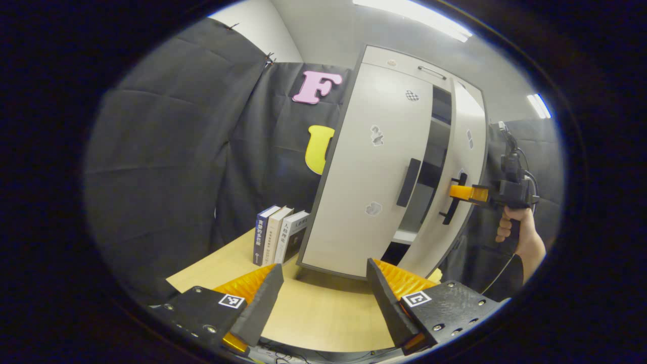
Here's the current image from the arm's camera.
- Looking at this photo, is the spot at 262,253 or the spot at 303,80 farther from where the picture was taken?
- the spot at 303,80
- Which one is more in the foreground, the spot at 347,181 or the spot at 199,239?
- the spot at 347,181
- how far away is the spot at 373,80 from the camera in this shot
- about 0.428 meters
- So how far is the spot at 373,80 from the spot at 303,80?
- about 0.817 meters
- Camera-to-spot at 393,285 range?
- about 0.091 meters
